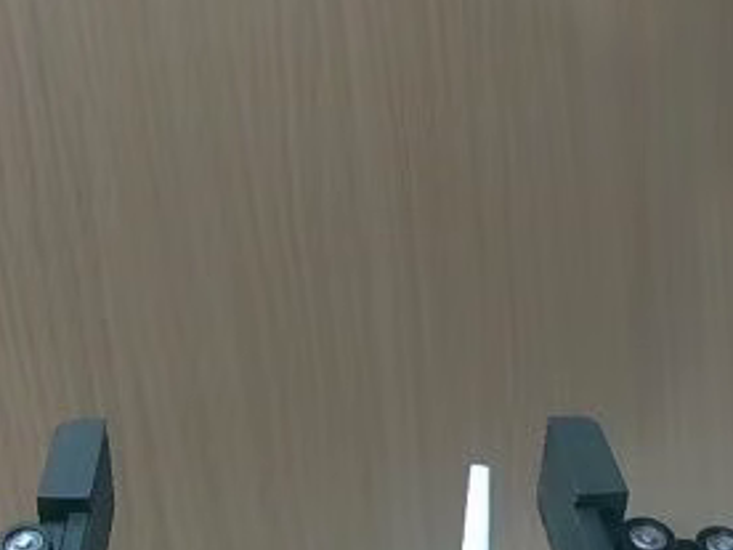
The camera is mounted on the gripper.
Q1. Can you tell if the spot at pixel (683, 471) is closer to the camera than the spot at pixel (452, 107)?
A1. No.

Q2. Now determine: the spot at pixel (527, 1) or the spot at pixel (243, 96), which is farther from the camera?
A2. The spot at pixel (527, 1).

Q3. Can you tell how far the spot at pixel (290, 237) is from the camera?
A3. 41.3 centimeters.

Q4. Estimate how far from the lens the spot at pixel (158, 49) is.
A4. 36.4 centimeters.

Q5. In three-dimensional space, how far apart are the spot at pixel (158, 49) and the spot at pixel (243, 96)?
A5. 3.9 centimeters.

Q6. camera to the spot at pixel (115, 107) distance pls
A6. 35.8 centimeters.

